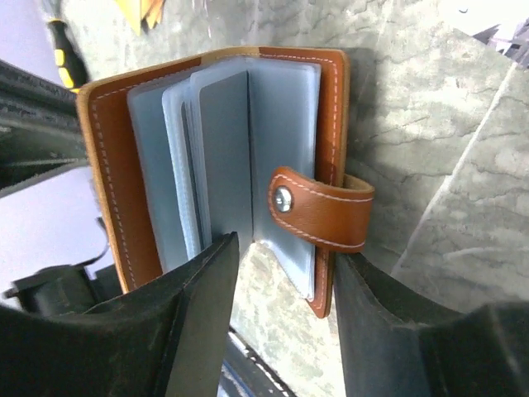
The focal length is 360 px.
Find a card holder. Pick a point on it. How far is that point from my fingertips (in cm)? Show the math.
Where the fingertips would meet: at (283, 242), depth: about 14.9 cm
Card holder: at (312, 202), depth: about 11.5 cm
Forward = object depth - fingertip depth = 11.5 - 14.9 = -3.4 cm
Right of the fingertips: about 1.0 cm
Down from the fingertips: about -1.7 cm
Total distance = sqrt(forward^2 + right^2 + down^2) = sqrt((-3.4)^2 + 1.0^2 + (-1.7)^2) = 3.9 cm
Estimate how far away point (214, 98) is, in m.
0.119
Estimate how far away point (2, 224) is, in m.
0.601
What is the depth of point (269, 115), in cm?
13.0
